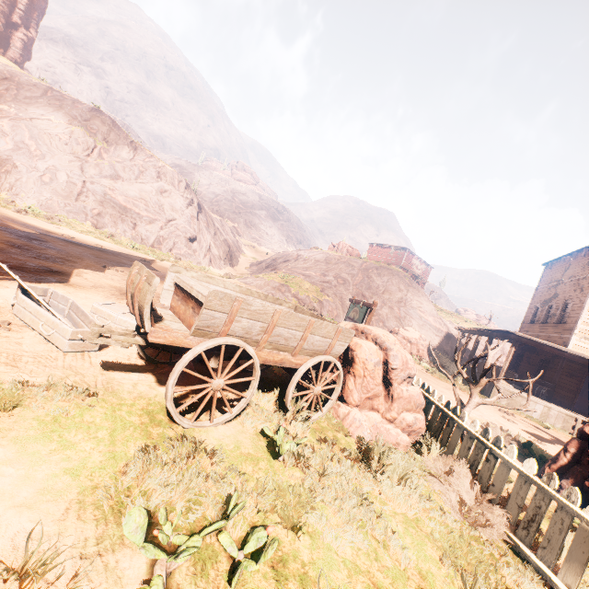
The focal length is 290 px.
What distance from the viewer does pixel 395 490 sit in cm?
349

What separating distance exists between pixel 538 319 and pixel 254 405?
85.3 ft

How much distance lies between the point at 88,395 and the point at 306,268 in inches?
1266

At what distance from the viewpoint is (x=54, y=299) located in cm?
532

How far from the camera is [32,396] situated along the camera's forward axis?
296 cm

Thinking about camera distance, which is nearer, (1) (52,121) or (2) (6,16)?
(1) (52,121)

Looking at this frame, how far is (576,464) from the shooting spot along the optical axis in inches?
237

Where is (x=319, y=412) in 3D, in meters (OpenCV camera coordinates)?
(0.42, 1.97, 4.91)

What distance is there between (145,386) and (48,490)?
1873 millimetres

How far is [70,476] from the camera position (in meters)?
2.26

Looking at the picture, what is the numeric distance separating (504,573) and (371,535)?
148cm

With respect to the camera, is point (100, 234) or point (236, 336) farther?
point (100, 234)

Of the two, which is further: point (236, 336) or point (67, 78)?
point (67, 78)

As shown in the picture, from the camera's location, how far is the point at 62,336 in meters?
4.06

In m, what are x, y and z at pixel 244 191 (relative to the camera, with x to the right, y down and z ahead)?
(-11.54, -23.61, 67.75)

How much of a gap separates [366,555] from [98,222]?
30.6 meters

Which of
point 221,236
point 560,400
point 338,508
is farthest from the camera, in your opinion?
point 221,236

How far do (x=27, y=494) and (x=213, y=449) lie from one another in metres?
1.50

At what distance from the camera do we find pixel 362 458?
13.1 feet

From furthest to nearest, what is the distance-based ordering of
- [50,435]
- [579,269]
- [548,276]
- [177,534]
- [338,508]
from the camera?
[548,276], [579,269], [338,508], [50,435], [177,534]

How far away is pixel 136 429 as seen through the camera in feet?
10.1

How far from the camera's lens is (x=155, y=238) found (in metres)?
29.0

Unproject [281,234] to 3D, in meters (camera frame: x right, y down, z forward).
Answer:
(-3.06, -13.82, 67.50)
